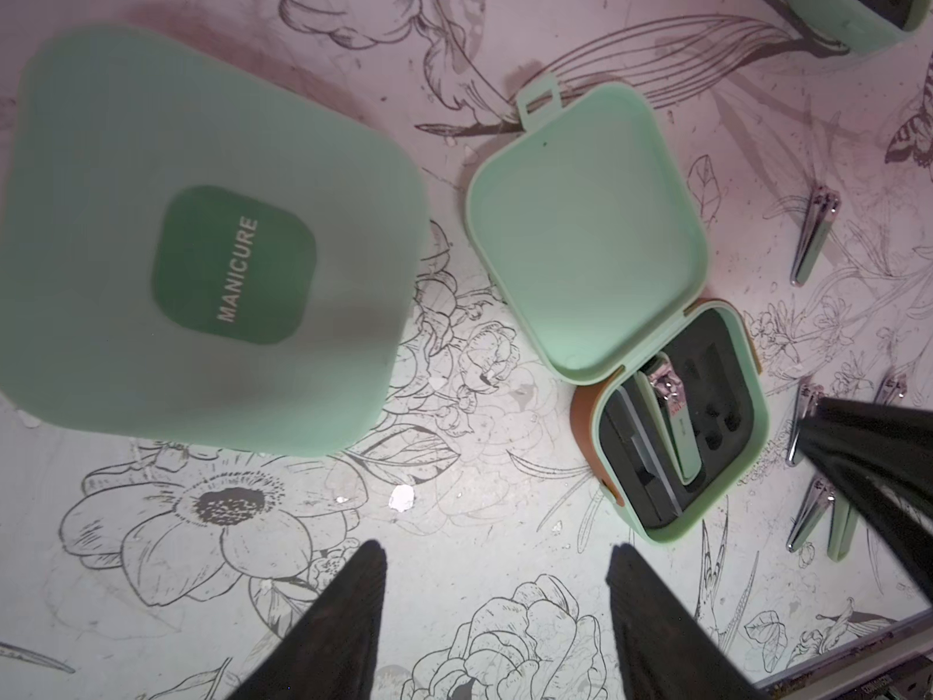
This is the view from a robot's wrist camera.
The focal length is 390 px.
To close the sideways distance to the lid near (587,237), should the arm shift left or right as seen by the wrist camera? right
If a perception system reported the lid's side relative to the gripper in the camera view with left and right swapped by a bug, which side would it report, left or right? left
